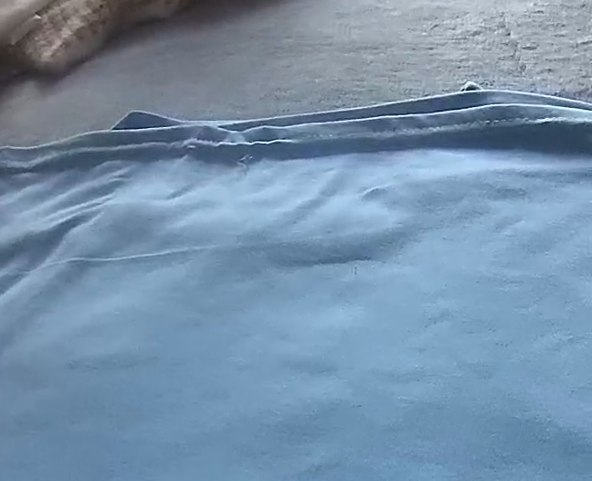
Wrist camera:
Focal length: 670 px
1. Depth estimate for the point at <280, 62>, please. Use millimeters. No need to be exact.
428
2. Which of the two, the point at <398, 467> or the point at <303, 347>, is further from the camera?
point at <303, 347>
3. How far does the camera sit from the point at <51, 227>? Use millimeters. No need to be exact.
331
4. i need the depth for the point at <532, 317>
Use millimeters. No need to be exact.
223
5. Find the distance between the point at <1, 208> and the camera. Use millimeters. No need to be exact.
364
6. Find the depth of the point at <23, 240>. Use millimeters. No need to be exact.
330
